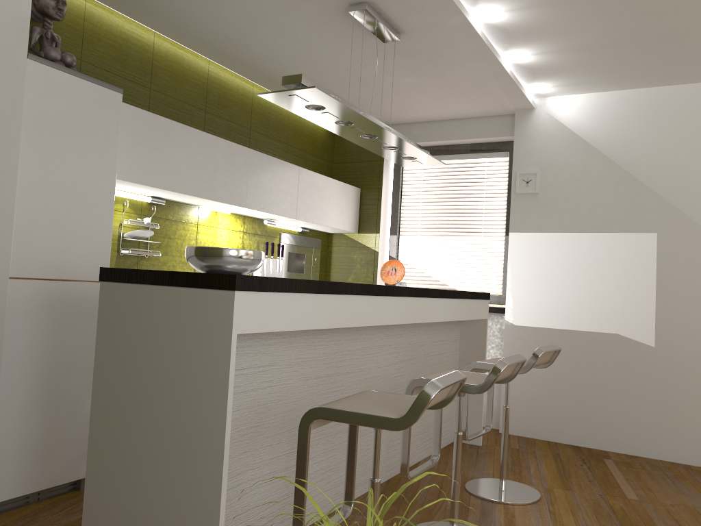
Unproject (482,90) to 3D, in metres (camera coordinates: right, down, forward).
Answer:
(1.00, -1.31, 4.63)

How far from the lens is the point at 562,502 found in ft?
11.0

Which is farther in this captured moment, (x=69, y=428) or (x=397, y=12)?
(x=397, y=12)

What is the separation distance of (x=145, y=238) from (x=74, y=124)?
3.71 feet

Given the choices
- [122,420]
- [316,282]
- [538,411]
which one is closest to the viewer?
[122,420]

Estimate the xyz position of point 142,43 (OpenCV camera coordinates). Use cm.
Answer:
(-134, -141, 389)

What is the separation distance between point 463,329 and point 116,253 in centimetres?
252

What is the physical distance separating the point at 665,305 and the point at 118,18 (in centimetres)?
421

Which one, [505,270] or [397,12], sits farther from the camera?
[505,270]

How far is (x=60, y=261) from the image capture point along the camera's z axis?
2922mm

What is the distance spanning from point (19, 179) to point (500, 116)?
3.85 metres

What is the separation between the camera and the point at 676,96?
450cm

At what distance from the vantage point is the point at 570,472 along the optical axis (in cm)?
393

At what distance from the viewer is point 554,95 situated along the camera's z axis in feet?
16.1

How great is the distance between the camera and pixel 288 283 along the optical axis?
88.1 inches

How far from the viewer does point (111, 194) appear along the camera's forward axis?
317 centimetres

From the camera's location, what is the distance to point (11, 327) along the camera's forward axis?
2.72 meters

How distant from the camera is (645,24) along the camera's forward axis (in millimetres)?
3553

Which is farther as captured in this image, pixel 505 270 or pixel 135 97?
pixel 505 270

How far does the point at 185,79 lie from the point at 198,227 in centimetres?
103

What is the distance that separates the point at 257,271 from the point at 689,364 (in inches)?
129

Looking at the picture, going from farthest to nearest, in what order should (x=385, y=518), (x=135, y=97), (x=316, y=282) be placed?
(x=135, y=97) > (x=385, y=518) > (x=316, y=282)

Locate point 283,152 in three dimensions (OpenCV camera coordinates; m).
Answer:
(-0.59, -0.96, 5.28)
